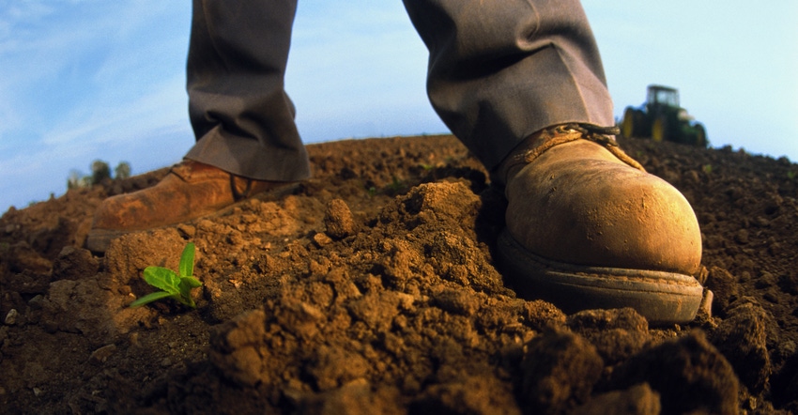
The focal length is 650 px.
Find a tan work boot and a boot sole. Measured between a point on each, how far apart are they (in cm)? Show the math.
Tan work boot: pixel (597, 228), depth ≈ 36.7 cm
Boot sole: pixel (599, 285), depth ≈ 36.3 cm
Offset across the image ≈ 3.2 cm
Depth offset = 36.7 - 36.3 = 0.4 cm
Straight-line distance = sqrt(offset across the image^2 + depth offset^2) = sqrt(3.2^2 + 0.4^2) = 3.2 cm
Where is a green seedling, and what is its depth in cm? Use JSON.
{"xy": [172, 281], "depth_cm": 41.2}
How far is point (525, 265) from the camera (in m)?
0.395
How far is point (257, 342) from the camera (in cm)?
29.1
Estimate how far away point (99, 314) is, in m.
0.433
